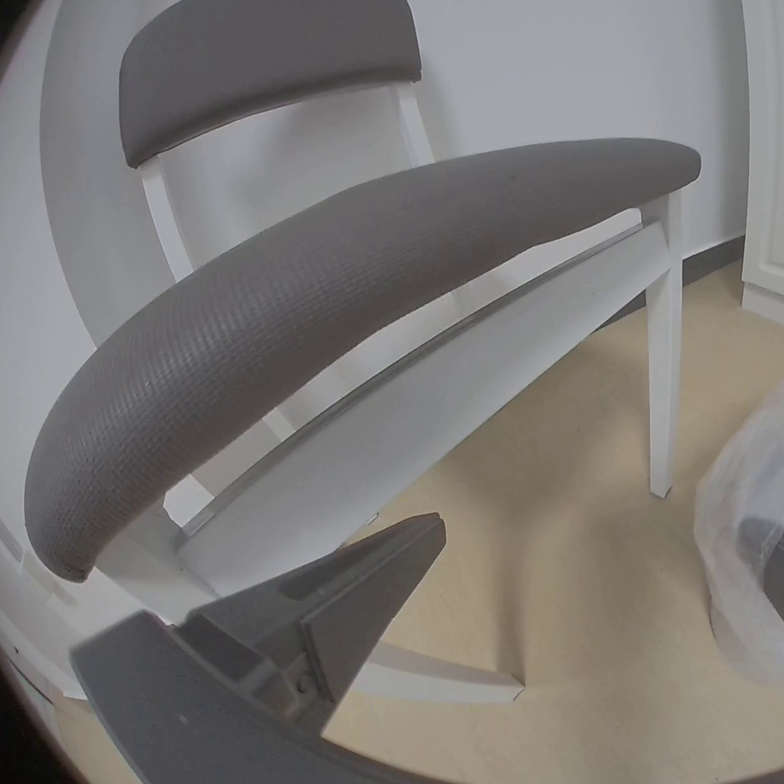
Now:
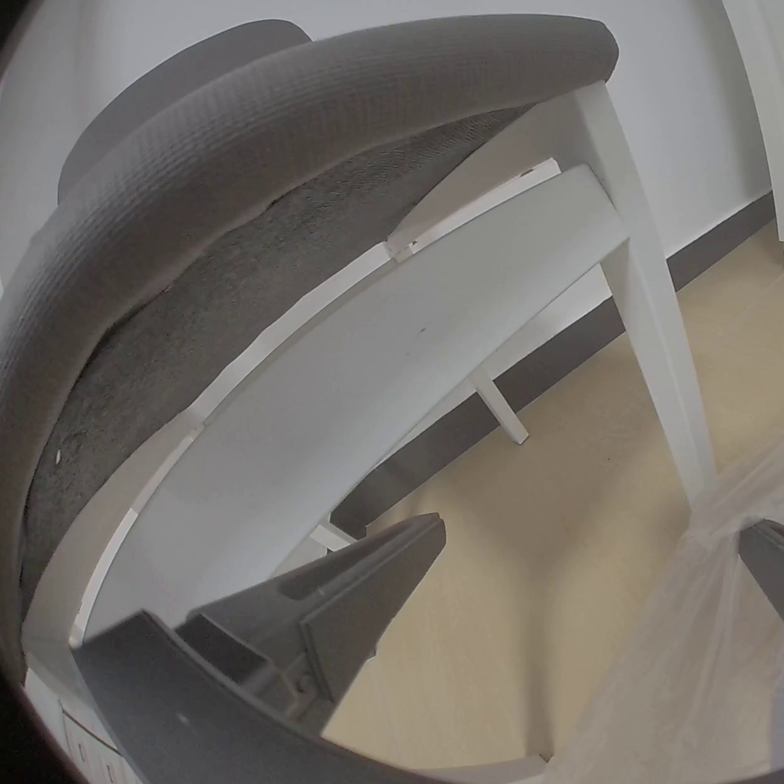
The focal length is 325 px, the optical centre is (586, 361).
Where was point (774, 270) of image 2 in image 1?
[732, 303]
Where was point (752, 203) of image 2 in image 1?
[725, 243]
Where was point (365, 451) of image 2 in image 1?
[561, 347]
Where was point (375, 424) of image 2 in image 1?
[568, 334]
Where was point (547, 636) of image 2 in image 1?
[520, 569]
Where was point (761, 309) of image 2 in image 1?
[716, 333]
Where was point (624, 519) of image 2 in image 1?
[589, 478]
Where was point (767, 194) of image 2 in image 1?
[739, 238]
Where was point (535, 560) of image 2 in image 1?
[510, 506]
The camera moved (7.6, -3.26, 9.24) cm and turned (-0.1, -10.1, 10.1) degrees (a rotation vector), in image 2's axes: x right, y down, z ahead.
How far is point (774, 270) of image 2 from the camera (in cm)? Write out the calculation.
In image 1: (732, 303)
Lens distortion: too large to triangulate
Depth ≈ 70.0 cm
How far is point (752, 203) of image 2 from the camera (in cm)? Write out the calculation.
In image 1: (725, 243)
Lens distortion: too large to triangulate
Depth ≈ 83.7 cm
